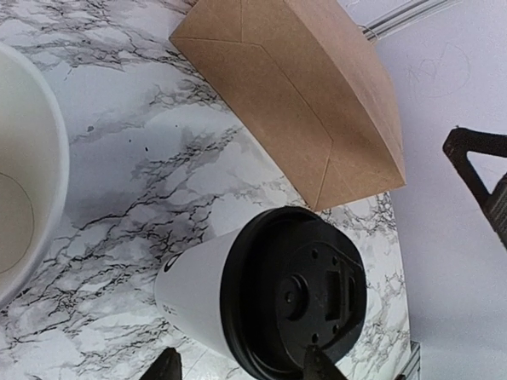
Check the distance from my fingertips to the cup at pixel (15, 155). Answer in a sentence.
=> The separation between the fingertips and the cup at pixel (15, 155) measures 138 millimetres.
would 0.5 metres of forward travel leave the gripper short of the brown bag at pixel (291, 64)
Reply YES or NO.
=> NO
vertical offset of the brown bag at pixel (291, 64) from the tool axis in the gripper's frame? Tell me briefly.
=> Go 108 millimetres up.
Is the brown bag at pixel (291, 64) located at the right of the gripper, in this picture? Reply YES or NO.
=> YES
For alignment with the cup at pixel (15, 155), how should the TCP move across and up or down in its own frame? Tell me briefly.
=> Move the gripper 111 millimetres left and 65 millimetres up.
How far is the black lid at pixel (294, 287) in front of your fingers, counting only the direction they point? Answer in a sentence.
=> Looking down the gripper's axis, the fingertips are behind the black lid at pixel (294, 287) by 30 millimetres.
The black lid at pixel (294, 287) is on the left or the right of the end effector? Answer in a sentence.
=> In this image, the black lid at pixel (294, 287) sits on the gripper's right.
